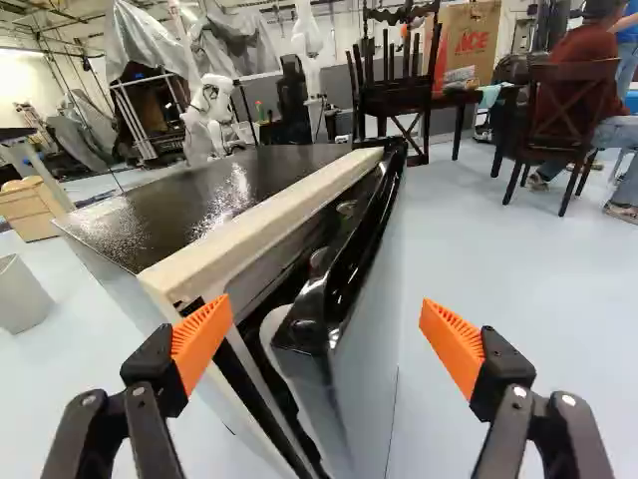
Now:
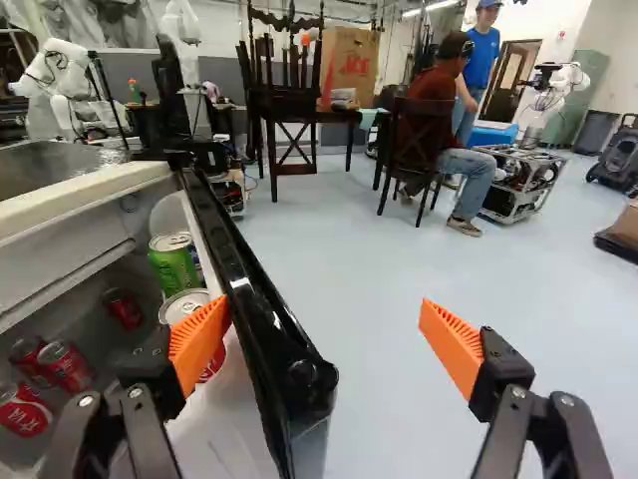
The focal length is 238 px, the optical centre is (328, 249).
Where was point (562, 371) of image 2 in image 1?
out of view
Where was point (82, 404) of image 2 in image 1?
on the gripper
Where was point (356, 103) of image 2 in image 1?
[475, 81]
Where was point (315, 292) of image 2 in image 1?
[444, 286]
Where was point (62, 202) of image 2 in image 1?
[344, 179]
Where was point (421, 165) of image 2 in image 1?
[569, 140]
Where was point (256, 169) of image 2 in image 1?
hidden
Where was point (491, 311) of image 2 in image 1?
out of view
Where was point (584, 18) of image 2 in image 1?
out of view
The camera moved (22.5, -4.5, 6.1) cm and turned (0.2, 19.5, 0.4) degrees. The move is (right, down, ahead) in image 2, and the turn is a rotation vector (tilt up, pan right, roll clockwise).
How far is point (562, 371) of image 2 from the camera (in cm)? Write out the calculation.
In image 1: out of view, so can't triangulate
Estimated depth ~ 97.6 cm
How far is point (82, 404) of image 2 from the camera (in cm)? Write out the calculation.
In image 1: it moves with the camera, so can't triangulate
Estimated depth ~ 9.4 cm
